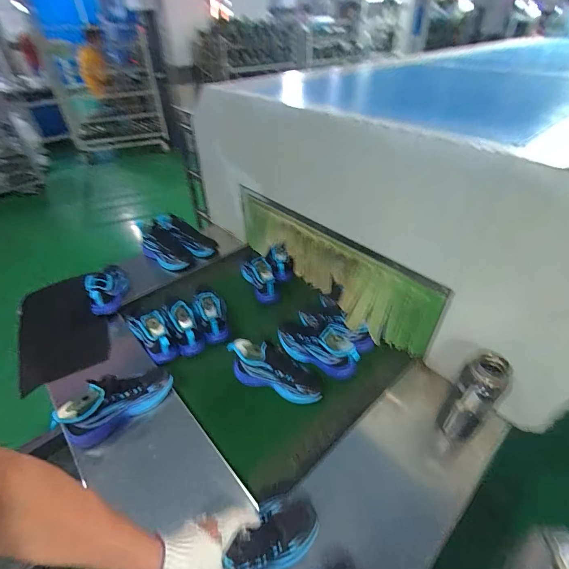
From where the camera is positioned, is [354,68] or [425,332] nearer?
[425,332]

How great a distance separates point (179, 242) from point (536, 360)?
1123 millimetres

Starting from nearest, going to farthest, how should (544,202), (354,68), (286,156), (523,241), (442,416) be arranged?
(544,202), (523,241), (442,416), (286,156), (354,68)

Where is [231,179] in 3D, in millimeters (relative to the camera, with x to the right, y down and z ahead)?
(-225, -441, 1340)

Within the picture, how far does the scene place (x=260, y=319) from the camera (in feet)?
3.479

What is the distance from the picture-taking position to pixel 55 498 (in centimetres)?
34.2

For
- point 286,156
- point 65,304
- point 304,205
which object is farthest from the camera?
point 304,205

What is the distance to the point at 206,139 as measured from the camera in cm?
127.2

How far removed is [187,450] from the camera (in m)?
0.705

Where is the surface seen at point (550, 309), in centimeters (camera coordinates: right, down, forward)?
(48.9, 4.5, 58.6)

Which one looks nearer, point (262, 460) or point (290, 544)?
point (290, 544)

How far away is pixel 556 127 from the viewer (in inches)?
34.80

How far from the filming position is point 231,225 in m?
1.473

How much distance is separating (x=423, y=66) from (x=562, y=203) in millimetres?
1469

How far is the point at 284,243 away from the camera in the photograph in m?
1.119

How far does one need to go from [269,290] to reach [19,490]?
78.7cm

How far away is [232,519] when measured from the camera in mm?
490

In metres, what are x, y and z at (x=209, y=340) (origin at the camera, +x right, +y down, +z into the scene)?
(-0.217, 0.161, 0.919)

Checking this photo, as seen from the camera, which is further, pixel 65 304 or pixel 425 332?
pixel 65 304

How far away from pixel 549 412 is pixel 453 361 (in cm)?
19.2

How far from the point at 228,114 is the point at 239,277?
1.813 feet

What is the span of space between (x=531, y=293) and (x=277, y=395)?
59.6 centimetres

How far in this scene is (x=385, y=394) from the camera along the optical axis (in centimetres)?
83.7
